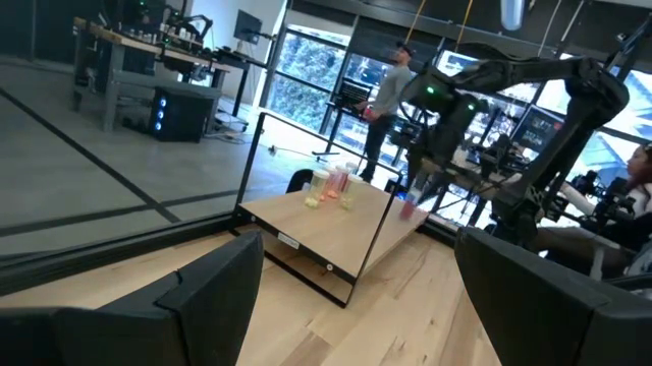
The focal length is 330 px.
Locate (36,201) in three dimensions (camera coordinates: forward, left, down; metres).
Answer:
(1.549, 1.392, 0.076)

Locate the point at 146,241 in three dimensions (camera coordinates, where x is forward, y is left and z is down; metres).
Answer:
(0.382, 0.213, 0.065)

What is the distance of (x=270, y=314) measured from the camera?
1.179 ft

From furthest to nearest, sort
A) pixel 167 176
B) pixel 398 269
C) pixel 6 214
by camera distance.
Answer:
pixel 167 176
pixel 6 214
pixel 398 269

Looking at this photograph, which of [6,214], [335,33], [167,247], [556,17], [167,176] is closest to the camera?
[167,247]

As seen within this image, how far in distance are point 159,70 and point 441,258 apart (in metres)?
3.277

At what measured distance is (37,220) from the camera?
1.438 metres

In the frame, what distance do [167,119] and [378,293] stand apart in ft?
9.414

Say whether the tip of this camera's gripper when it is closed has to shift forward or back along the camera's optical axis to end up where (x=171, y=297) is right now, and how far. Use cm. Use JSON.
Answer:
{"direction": "back", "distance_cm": 4.7}

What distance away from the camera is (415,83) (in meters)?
0.584

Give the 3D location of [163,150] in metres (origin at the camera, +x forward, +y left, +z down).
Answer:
(2.667, 1.345, -0.283)

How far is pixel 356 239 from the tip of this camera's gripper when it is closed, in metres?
0.389

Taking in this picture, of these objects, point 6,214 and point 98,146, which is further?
point 98,146

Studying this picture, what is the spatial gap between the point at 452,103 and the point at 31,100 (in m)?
3.373

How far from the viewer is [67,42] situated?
320.1 centimetres

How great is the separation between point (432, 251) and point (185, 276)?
2.194 ft

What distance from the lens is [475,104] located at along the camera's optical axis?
0.578m

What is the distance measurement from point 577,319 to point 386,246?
45.3 cm

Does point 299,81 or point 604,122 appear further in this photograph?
point 299,81

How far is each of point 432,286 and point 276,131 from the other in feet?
13.282

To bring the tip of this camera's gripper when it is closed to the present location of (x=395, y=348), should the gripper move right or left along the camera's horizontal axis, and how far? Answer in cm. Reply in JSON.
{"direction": "right", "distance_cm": 6.6}

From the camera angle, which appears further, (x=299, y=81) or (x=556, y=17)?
(x=299, y=81)

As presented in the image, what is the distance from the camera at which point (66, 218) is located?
152.2 cm

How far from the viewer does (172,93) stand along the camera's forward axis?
2778 mm

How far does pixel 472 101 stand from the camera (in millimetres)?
577

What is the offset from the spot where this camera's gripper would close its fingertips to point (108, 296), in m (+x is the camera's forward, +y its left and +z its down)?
(0.190, 0.213, 0.083)

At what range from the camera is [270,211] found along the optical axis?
48.8 cm
